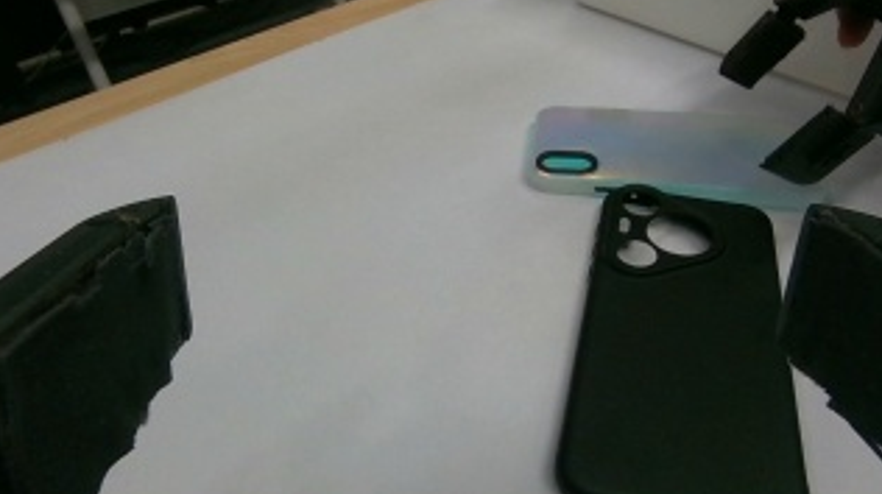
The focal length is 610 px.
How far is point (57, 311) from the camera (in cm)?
6.3
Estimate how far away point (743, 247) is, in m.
0.270
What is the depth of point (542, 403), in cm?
22.9
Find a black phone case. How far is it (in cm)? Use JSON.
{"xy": [679, 445], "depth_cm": 20.2}
